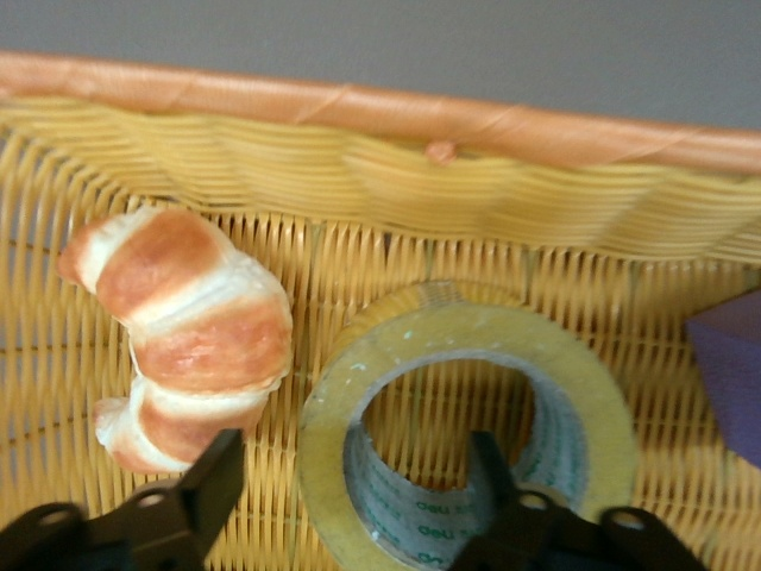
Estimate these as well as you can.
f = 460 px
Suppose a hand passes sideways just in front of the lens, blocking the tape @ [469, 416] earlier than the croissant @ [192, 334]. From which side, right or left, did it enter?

right

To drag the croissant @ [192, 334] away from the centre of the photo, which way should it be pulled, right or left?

left

